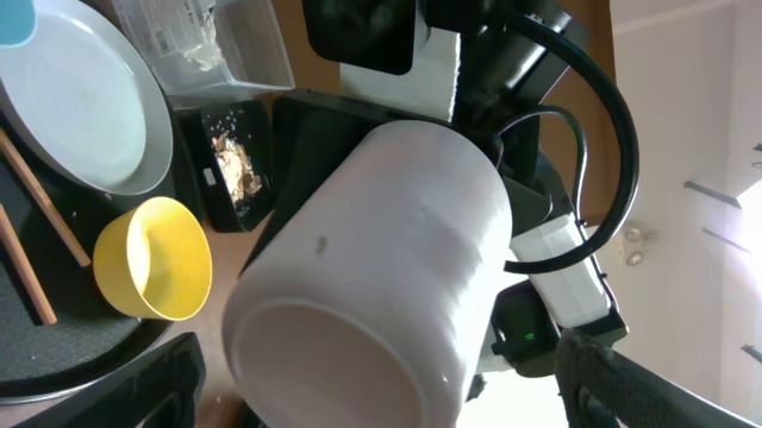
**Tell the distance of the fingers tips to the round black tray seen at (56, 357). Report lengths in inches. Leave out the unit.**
12.5

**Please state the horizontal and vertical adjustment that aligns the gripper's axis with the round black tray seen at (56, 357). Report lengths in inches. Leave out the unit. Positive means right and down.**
-9.6, 5.9

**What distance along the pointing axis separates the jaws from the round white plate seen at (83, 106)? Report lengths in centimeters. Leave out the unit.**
29.6

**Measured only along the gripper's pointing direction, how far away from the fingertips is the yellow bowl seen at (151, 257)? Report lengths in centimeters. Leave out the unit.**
26.9

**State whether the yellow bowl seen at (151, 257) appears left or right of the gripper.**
left

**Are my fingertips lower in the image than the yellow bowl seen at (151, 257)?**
yes

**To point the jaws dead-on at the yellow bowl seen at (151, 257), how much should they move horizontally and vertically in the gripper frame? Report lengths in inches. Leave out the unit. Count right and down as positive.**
-9.5, 5.7

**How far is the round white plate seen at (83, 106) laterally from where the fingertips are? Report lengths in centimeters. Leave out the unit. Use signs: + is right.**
-28.0

